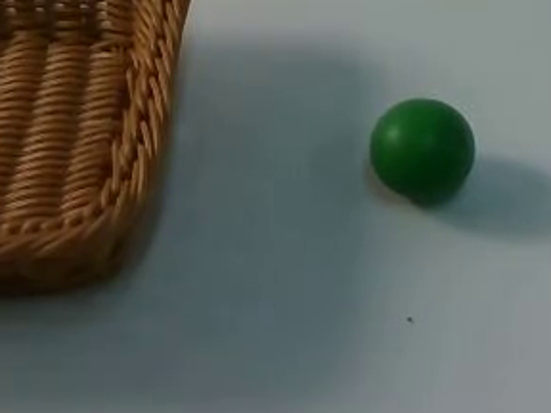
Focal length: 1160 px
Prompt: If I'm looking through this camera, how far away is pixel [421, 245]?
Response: Maybe 48.8 cm.

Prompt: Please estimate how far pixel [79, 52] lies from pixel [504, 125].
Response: I'd say 20.8 cm.

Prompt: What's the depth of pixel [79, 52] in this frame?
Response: Looks like 57.0 cm.

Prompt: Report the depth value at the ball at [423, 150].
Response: 47.6 cm, roughly.

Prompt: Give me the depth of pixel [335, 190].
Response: Estimated at 51.1 cm.

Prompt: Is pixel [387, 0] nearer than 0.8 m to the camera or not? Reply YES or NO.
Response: YES

